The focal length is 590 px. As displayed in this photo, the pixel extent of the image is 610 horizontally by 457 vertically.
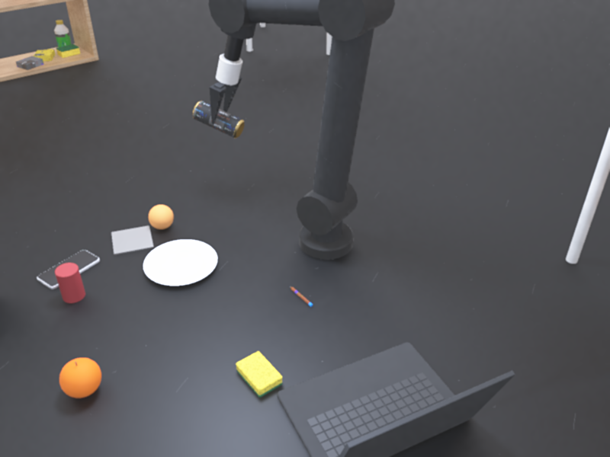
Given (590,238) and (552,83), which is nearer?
(590,238)

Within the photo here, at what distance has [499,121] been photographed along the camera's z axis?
2207 millimetres

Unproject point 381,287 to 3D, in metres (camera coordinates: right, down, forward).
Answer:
(0.186, 0.144, 1.443)

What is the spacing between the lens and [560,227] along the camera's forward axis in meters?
1.654

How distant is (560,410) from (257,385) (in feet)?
1.938

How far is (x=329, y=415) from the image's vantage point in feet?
3.687

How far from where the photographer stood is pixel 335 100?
1287mm

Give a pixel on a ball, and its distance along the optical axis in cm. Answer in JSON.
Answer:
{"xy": [161, 217], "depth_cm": 159.1}

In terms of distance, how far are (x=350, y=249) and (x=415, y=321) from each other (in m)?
0.289

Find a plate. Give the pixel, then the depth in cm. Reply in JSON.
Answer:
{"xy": [180, 262], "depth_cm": 151.0}

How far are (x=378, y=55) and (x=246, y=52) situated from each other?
0.621m

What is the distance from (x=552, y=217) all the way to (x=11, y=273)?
1.461 meters

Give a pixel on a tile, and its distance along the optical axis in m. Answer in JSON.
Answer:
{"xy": [132, 240], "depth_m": 1.586}

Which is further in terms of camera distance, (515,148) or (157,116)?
(157,116)

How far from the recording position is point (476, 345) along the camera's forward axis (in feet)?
4.232

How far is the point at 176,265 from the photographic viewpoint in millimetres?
1500

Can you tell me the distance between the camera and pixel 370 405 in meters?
1.143

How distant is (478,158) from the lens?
1977mm

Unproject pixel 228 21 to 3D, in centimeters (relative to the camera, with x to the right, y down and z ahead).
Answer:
(-17.8, -48.2, 138.1)

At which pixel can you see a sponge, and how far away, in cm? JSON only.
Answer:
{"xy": [259, 374], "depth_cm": 118.9}
